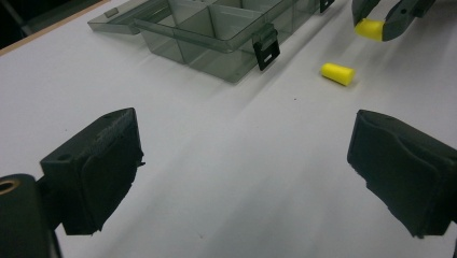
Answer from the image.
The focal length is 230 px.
Which way should the held earplug slide to reach the nearer side edge of the photo, right or left?
right

Does the right half of the photo contain more or less of the held earplug than the left half?
more

